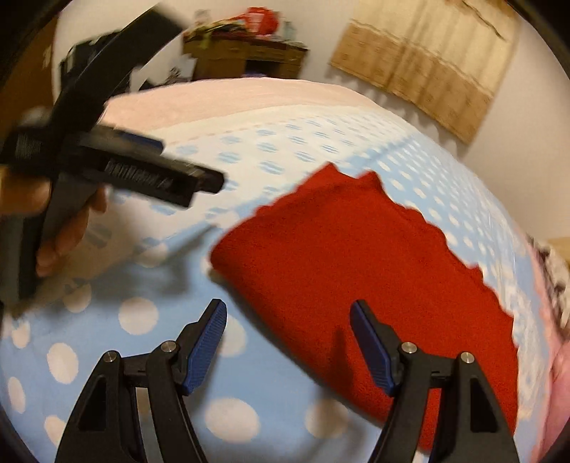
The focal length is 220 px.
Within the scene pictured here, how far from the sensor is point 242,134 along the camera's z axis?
31.3 centimetres

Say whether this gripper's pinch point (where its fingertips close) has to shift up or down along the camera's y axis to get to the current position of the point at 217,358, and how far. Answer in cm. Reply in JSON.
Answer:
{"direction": "down", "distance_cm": 3.3}

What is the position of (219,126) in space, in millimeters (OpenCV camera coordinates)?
(-112, -197, 315)

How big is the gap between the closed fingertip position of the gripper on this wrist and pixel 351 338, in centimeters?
4.9

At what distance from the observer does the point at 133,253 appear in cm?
14.5

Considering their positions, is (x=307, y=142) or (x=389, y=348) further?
(x=307, y=142)

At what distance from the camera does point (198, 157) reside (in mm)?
247

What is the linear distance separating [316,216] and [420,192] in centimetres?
29.8

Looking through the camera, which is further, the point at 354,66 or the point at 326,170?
the point at 354,66

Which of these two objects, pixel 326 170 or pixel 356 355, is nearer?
pixel 356 355

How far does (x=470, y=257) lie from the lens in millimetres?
278

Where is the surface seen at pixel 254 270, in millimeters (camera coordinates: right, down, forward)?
(-22, 16, 142)

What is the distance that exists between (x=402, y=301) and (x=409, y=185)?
11.59 inches

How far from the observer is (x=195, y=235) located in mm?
175

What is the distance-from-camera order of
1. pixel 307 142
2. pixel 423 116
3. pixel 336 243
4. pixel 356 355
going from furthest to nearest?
pixel 423 116 > pixel 307 142 > pixel 336 243 > pixel 356 355

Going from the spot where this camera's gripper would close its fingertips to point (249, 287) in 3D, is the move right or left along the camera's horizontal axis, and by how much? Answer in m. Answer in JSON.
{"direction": "left", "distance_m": 0.026}

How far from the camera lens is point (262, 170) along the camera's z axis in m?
0.262

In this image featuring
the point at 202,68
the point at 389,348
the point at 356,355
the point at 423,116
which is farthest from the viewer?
the point at 423,116

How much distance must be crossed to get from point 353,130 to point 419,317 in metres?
0.464

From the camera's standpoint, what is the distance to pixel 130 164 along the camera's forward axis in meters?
0.078

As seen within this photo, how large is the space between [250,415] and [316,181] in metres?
0.225

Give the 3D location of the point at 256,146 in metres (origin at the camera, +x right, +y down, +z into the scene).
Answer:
(-0.045, -0.147, 0.299)

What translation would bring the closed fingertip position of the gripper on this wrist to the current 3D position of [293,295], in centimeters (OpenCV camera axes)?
(0.3, -0.4, 1.1)

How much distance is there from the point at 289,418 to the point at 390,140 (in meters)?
0.632

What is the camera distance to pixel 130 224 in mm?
160

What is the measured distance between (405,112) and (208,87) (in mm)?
1843

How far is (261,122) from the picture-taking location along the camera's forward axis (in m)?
0.359
